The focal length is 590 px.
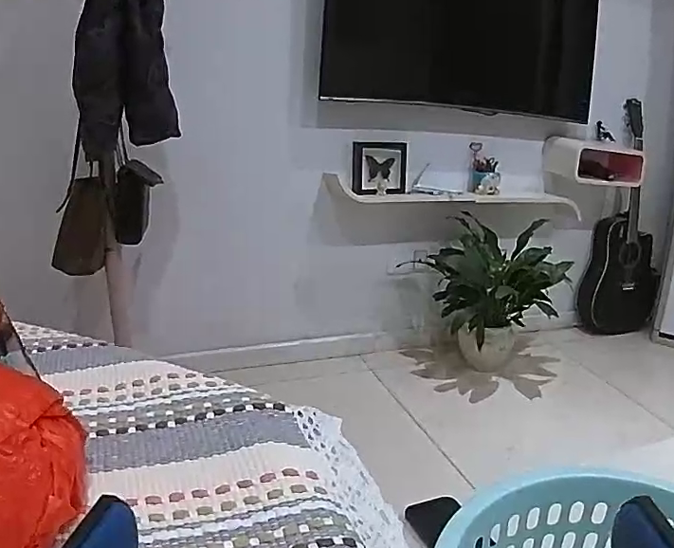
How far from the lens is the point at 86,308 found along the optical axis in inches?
69.25

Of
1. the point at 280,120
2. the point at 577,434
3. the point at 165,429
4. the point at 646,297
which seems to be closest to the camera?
the point at 165,429

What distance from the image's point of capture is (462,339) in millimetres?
1980

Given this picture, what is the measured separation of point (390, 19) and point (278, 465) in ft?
5.631

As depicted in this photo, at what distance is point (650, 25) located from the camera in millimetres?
2135

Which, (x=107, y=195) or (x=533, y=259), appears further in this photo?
(x=533, y=259)

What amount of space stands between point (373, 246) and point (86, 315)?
3.249 feet

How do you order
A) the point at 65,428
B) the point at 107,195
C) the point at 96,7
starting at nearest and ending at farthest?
the point at 65,428
the point at 96,7
the point at 107,195

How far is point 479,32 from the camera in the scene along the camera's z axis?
72.70 inches

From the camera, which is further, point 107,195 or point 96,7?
point 107,195

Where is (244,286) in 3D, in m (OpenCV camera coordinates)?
(-0.306, 0.039, 1.916)

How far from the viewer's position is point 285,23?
170.8cm

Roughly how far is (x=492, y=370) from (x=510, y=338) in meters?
0.132

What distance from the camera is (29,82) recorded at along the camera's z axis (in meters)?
1.511

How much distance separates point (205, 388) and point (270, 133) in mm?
1511

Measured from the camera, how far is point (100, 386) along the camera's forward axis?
38.2 centimetres

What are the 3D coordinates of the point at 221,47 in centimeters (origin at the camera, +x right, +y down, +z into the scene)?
(-35.6, -69.4, 167.0)

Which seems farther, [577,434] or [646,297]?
[646,297]

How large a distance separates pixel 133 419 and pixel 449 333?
1929 millimetres

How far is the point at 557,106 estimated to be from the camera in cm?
203.2

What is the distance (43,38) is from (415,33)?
115.8 cm

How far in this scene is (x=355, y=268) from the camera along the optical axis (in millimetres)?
2026

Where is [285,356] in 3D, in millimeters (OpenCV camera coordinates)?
(-179, 286, 2020)
